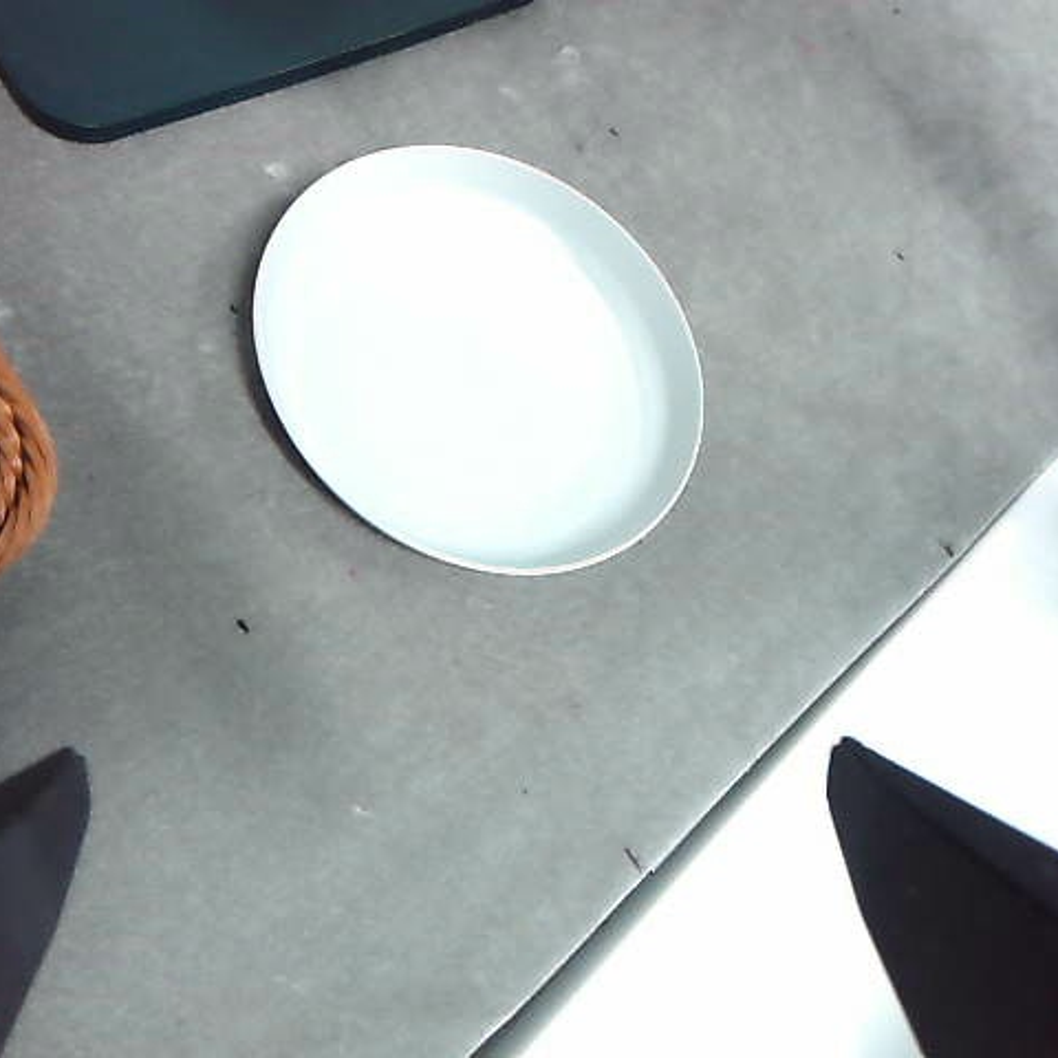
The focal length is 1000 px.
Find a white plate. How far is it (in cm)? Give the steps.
Position in the image: (481, 364)
Opposite edges: (308, 190), (647, 529)
Span in pixels = √((647 − 308)² + (529 − 190)²) = 479 px
Physical span ≈ 18.7 cm
Distance from the camera = focal length × physical span ÷ span in pixels = 1000 × 18.7 ÷ 479 = 39.0 cm
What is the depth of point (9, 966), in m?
0.10
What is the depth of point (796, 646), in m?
0.41
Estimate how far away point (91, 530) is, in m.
0.33
